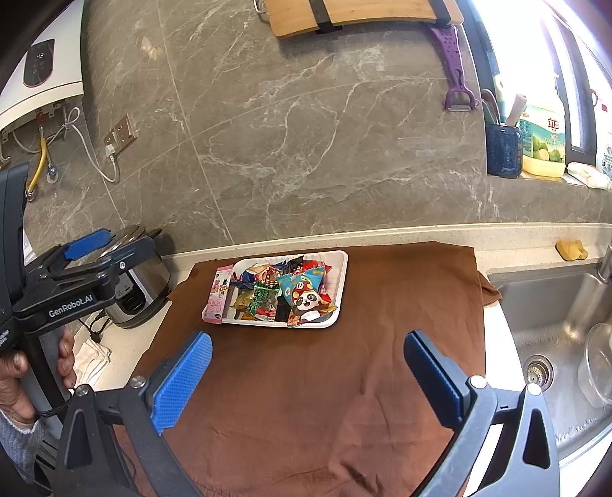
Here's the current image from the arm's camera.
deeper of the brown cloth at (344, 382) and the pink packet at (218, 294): pink packet
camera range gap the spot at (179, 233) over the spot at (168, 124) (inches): 8.0
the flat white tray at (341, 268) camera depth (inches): 17.6
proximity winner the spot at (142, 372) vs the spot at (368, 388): spot at (368, 388)
